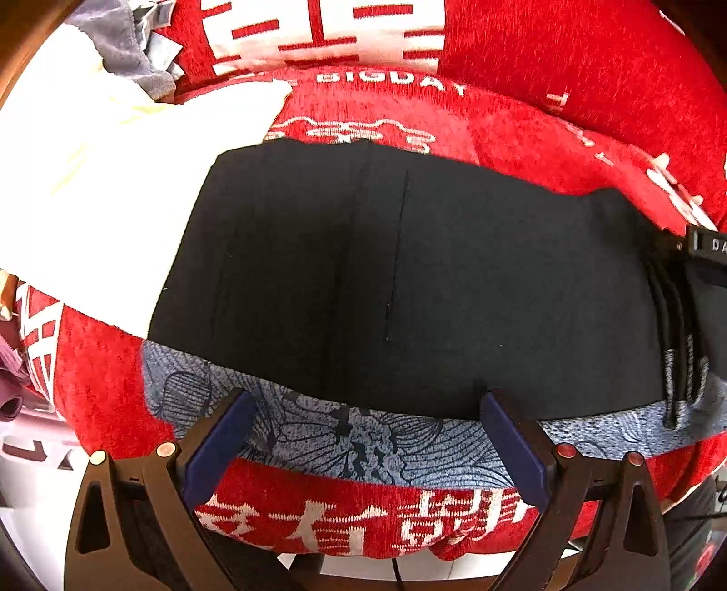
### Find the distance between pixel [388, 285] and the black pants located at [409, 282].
10mm

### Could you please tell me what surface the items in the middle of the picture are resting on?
Red patterned fabric

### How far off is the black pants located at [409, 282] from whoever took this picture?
125mm

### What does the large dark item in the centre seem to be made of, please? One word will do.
Fabric

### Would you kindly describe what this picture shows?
A gripper is positioned over a folded black garment and a blue-grey patterned cloth, with a white cloth to the left, all lying on red fabric with white characters.

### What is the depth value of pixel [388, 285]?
123mm

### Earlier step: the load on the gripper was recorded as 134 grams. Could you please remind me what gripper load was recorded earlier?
134 grams

